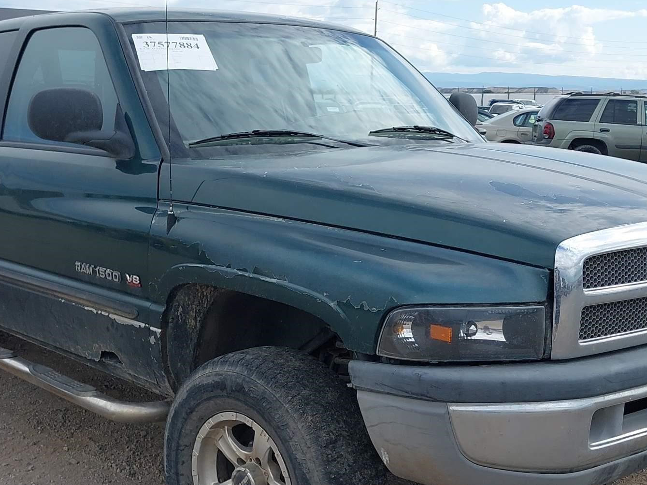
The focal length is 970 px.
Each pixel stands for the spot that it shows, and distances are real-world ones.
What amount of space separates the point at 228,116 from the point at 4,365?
167cm

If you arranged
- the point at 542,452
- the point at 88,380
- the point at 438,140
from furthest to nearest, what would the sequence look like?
1. the point at 88,380
2. the point at 438,140
3. the point at 542,452

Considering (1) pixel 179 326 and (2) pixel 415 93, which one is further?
(2) pixel 415 93

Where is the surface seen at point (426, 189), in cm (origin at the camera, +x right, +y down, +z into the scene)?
(32, -17, 311)

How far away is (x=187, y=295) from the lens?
11.6ft

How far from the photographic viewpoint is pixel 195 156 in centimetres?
358

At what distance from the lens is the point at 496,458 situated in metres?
2.73

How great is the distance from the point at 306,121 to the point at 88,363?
1371 millimetres

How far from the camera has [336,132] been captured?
3.96m

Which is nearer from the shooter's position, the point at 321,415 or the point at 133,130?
the point at 321,415

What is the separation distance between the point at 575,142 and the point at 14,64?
15.9m

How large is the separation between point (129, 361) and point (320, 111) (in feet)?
4.21

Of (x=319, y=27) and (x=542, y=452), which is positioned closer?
(x=542, y=452)

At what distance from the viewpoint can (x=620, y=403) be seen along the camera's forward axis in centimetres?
279

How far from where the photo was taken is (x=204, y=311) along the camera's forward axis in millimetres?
3504

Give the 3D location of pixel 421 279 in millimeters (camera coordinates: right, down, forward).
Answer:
(277, 106, 2786)

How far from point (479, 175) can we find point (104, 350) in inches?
65.2

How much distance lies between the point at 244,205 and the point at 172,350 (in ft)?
2.25

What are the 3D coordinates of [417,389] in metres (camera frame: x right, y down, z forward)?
(0.26, 0.41, 2.74)

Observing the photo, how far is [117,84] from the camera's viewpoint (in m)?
3.81

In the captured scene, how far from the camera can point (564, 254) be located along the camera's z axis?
273cm

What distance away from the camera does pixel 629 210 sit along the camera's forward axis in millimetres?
3046

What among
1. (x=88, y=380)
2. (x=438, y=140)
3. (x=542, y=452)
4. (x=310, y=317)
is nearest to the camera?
(x=542, y=452)
